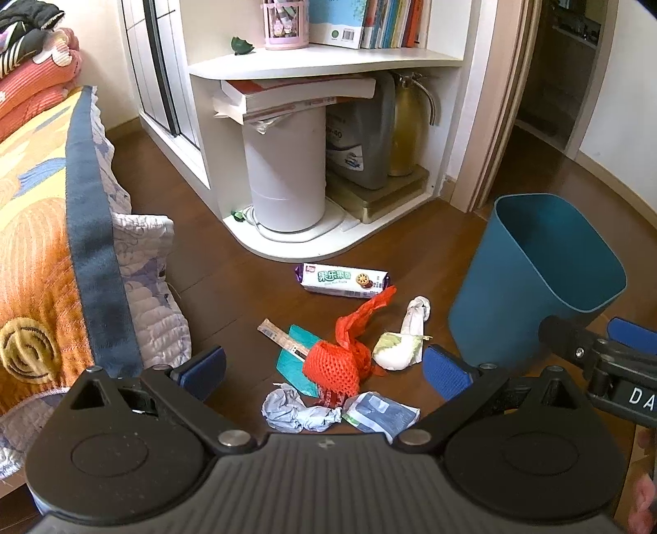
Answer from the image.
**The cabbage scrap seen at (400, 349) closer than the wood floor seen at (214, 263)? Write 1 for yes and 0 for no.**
1

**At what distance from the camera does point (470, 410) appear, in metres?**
0.067 m

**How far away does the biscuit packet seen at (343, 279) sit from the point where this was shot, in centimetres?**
60.3 cm

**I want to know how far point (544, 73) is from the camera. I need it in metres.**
1.201 m

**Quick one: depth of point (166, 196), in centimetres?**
90.0 cm

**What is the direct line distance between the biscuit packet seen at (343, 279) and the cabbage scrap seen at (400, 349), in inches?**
6.9 in

